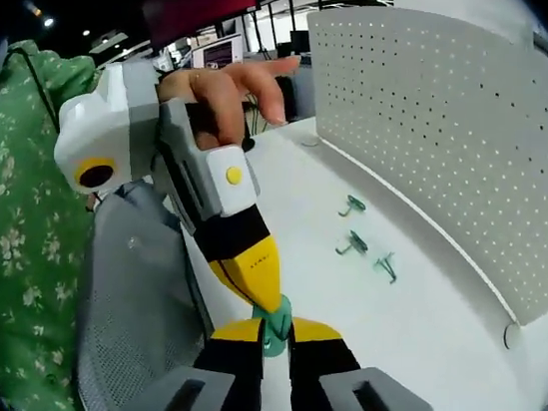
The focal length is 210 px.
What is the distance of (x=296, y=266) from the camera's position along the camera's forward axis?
1.051ft

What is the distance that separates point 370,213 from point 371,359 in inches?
10.19

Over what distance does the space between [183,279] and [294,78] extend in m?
2.502

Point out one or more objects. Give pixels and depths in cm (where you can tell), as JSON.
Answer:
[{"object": "white perforated mounting plate", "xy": [443, 124], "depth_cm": 23.0}, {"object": "hook assembly", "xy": [275, 323], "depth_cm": 11.6}, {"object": "green floral garment", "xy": [14, 273]}, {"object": "desk", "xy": [423, 323], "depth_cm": 21.3}]

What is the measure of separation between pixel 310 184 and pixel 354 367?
418mm

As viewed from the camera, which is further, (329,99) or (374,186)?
(329,99)

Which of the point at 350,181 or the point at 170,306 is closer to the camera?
the point at 170,306

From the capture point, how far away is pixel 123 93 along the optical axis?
72mm

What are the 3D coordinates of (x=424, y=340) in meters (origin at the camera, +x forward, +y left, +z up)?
(0.195, -0.215, -0.187)

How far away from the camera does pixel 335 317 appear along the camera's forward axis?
253 millimetres

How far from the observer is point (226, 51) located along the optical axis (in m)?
0.652

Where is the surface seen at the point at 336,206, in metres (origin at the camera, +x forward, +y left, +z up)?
(0.396, -0.122, -0.002)

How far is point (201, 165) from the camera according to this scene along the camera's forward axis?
0.088 meters

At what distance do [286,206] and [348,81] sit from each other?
0.992 ft

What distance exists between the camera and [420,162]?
307 mm

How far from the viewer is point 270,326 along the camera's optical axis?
0.116 meters

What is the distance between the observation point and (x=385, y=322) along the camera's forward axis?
0.231 meters
